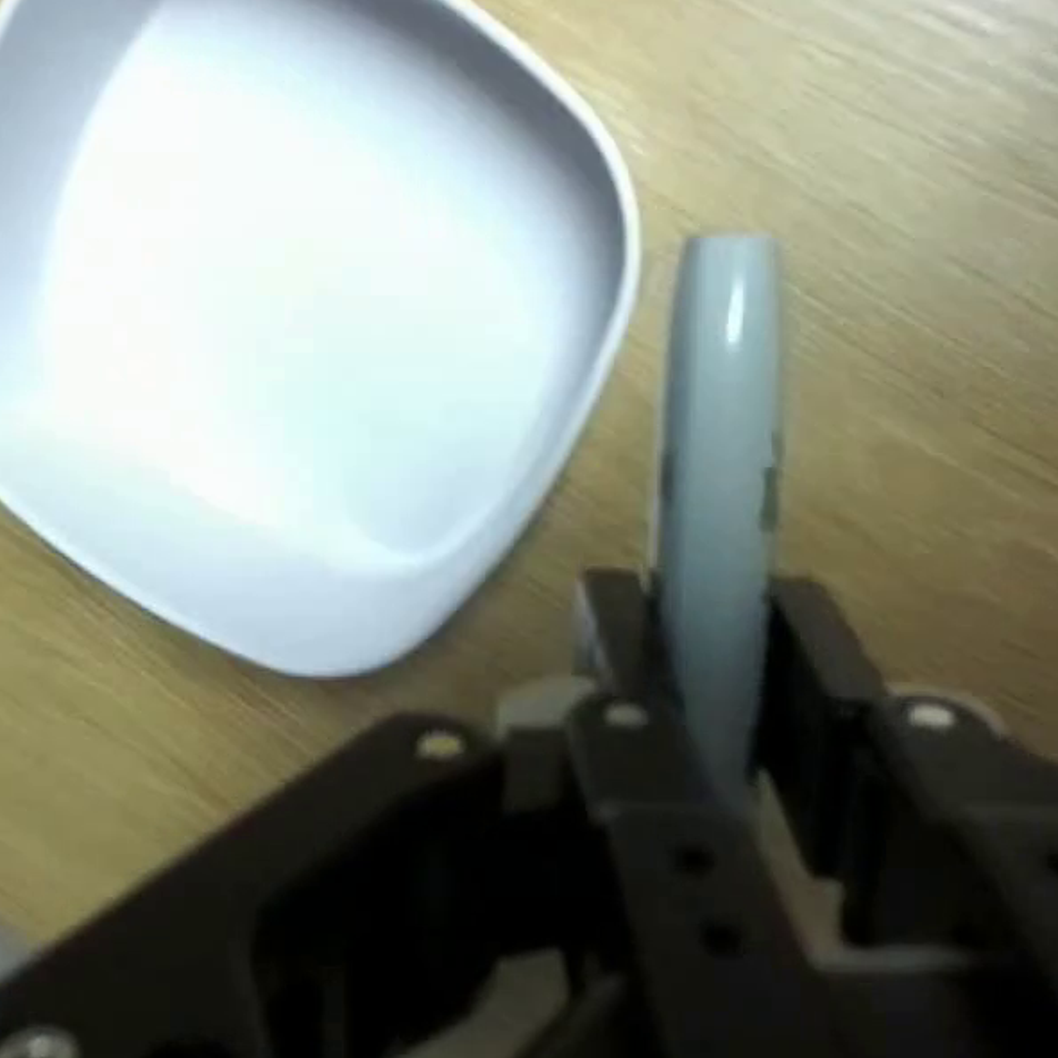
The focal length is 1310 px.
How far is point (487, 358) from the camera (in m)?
0.38
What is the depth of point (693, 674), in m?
0.15
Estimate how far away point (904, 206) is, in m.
0.34
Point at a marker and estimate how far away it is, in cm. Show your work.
Location: (720, 414)
Edge pixels: (655, 516), (773, 523)
Apparent span = sqrt((773 - 655)^2 + (523 - 516)^2) = 118 px
Real span ≈ 1.3 cm
Distance = focal length * real span / apparent span = 1310 * 1.3 / 118 = 14.4 cm
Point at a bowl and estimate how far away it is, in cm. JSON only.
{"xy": [285, 289], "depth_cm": 38.5}
